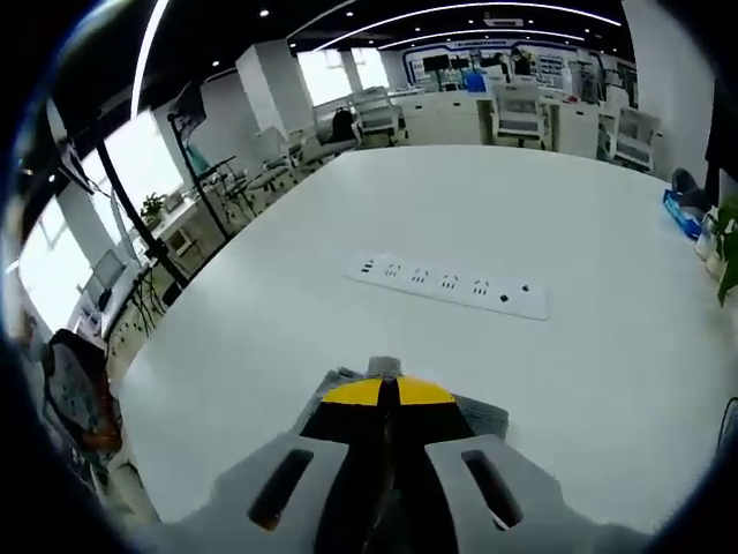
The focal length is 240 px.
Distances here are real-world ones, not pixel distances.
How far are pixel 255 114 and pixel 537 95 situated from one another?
14.141 feet

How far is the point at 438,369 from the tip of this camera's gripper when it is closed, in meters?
0.122

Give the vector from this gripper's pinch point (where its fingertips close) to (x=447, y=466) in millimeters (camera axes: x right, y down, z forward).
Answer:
(6, -2, -80)

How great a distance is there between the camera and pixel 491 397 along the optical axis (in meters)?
0.192

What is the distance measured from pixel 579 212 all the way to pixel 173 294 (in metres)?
2.499

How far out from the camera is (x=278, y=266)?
44.2 cm

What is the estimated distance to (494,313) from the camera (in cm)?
25.8

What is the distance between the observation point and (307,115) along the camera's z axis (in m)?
3.651

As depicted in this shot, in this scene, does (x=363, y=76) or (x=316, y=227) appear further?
(x=363, y=76)

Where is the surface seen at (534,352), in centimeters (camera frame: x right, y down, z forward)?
(15.9, 8.7, 20.9)

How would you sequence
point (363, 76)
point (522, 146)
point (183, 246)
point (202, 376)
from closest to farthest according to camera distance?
1. point (202, 376)
2. point (522, 146)
3. point (183, 246)
4. point (363, 76)

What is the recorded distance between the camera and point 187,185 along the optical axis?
3088mm

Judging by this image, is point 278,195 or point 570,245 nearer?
point 570,245

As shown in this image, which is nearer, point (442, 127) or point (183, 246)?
point (442, 127)

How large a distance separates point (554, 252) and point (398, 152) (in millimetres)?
631

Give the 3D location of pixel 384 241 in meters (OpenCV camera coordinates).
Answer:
(0.004, -0.047, 0.409)

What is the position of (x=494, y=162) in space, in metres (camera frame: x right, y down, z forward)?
(0.297, -0.285, 0.555)

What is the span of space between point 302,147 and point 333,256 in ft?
9.613

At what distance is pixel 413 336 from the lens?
0.875 ft

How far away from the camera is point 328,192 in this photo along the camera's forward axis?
2.127ft

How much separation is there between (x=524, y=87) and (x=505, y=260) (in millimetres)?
2254

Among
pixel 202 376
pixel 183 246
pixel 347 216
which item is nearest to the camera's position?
pixel 202 376

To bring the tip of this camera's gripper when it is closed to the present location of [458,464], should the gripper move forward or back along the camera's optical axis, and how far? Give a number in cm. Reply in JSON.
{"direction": "back", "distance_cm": 8.0}

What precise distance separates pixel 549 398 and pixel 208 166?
1.946 meters

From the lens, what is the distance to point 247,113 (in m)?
3.526

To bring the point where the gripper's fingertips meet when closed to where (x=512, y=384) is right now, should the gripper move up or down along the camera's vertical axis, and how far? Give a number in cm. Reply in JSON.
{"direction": "down", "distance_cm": 5.7}

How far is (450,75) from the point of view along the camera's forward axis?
413.1 centimetres
